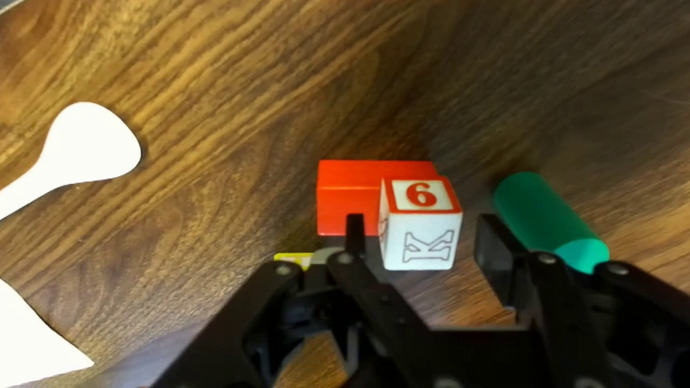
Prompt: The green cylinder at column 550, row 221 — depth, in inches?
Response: 7.0 inches

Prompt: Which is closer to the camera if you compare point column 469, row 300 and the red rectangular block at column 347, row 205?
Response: The red rectangular block at column 347, row 205

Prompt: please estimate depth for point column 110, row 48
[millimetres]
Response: 174 millimetres

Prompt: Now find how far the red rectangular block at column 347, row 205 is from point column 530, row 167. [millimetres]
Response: 103 millimetres

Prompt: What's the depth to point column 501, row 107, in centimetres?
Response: 19.4 centimetres

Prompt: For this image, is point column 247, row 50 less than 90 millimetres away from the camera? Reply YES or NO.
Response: NO

